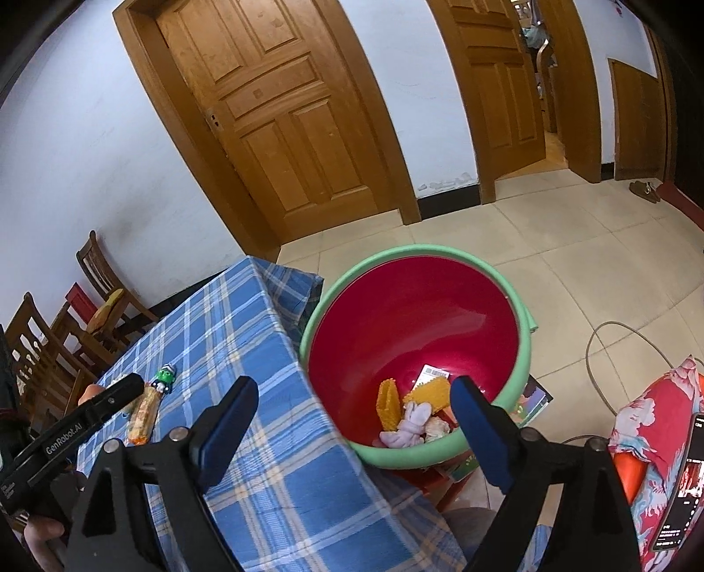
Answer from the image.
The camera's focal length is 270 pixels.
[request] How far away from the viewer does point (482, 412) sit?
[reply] 8.0 cm
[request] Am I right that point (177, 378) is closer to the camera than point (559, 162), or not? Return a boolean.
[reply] true
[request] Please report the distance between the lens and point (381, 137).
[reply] 102.5 cm
